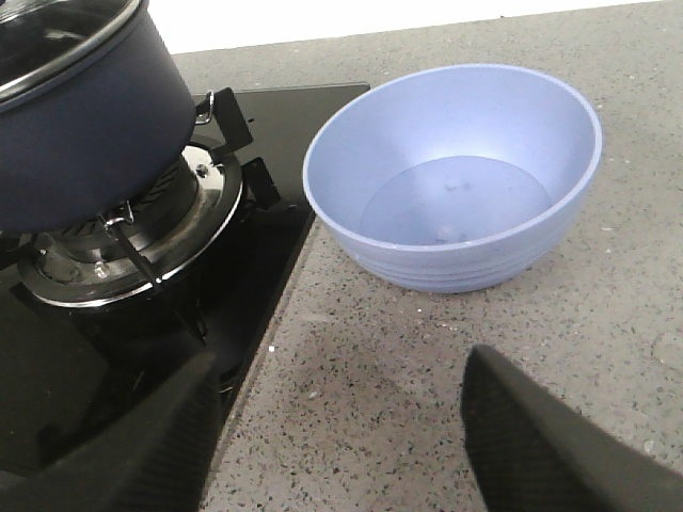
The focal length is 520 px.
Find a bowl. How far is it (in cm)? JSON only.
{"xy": [449, 176], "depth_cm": 33.1}
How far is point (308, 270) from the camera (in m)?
0.330
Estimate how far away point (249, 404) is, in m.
0.274
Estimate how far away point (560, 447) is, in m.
0.074
